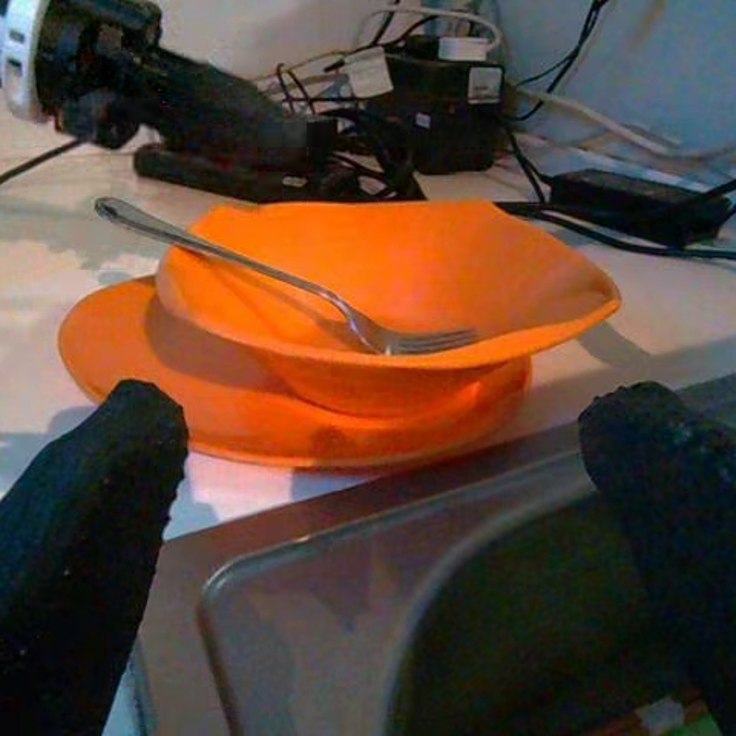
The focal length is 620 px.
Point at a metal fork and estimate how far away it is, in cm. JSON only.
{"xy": [384, 341], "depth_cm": 29.5}
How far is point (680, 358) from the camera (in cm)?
32.9
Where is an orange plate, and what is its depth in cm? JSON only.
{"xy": [118, 336], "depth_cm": 30.9}
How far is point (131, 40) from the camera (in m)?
0.258
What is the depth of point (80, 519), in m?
0.066
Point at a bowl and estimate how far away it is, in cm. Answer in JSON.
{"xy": [419, 264], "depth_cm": 33.5}
